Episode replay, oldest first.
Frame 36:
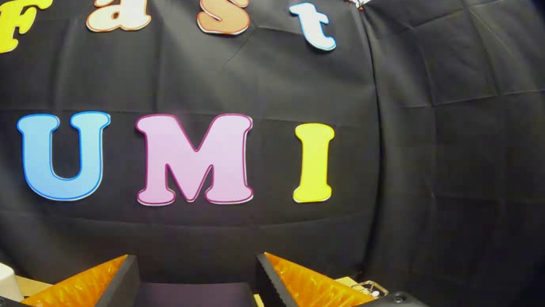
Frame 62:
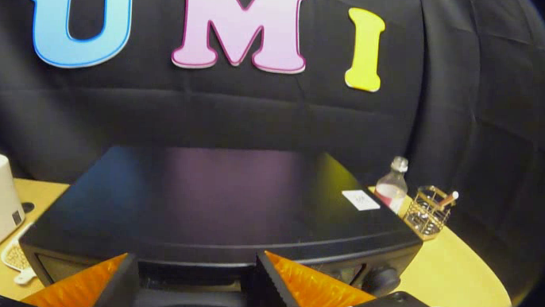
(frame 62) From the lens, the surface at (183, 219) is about 18.3 centimeters away.
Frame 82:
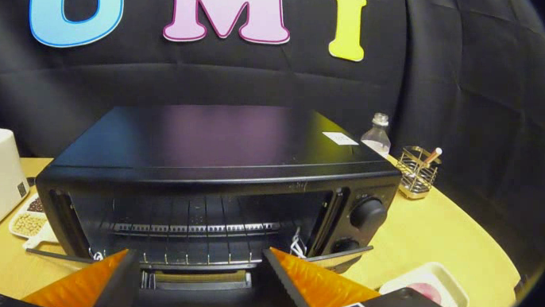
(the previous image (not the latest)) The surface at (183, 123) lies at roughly 64.0 centimeters from the camera.
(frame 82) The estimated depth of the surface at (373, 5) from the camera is 76.7 centimeters.
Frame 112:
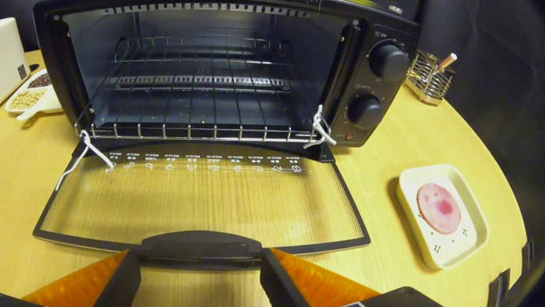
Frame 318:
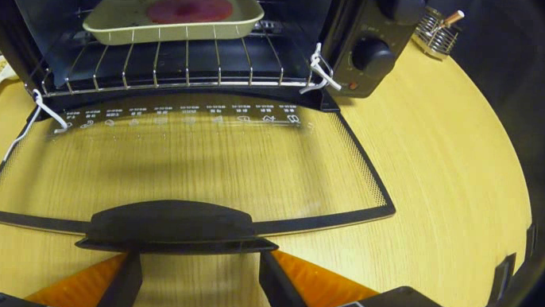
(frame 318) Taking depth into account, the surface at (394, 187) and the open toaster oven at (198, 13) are 25.6 centimeters apart.
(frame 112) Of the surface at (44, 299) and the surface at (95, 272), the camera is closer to the surface at (44, 299).
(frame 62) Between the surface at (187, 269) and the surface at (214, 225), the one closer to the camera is the surface at (187, 269).
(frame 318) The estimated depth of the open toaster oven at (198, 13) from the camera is 18.7 centimeters.
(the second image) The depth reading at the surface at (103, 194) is 18.9 centimeters.
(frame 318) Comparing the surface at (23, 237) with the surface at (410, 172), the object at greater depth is the surface at (410, 172).
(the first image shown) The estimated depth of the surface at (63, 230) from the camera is 57.7 centimeters.
